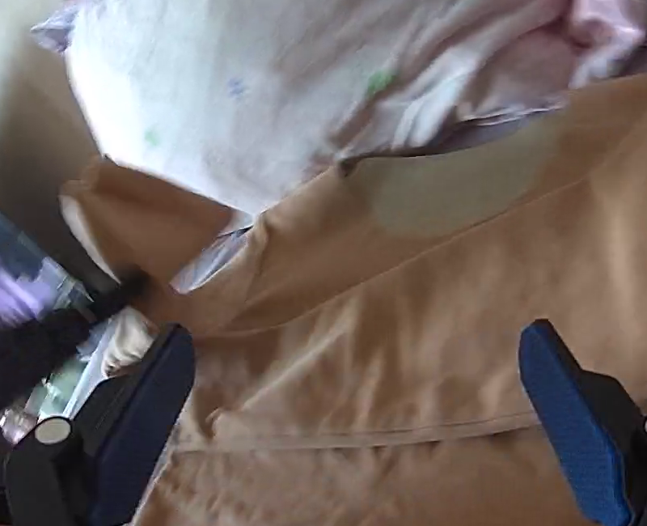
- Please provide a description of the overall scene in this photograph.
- A large piece of tan or brown fabric with visible seams, which appears to be a garment, is spread across most of the view. Behind it lies pale, crumpled fabric with small coloured marks, and some blurred, colourful items are visible at the left edge. Two dark gripper fingers with blue pads extend into the lower part of the image.
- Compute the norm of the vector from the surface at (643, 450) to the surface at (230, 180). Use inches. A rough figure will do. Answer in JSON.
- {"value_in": 16}
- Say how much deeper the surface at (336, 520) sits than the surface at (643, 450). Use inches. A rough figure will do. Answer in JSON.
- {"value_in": 7}
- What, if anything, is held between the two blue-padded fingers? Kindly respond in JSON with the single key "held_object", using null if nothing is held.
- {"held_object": null}
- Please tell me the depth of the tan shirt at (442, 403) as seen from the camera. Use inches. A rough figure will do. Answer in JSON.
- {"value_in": 9}
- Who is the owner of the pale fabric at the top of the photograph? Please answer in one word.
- Unknown
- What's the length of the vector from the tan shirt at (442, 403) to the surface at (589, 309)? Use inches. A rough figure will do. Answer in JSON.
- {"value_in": 3}
